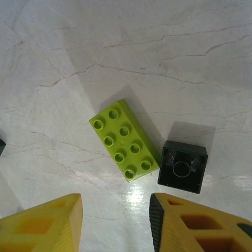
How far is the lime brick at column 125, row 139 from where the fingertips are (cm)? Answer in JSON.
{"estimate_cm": 8.0}

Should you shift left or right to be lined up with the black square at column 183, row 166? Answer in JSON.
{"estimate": "right"}

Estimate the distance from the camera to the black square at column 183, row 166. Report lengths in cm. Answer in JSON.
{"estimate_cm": 15.5}

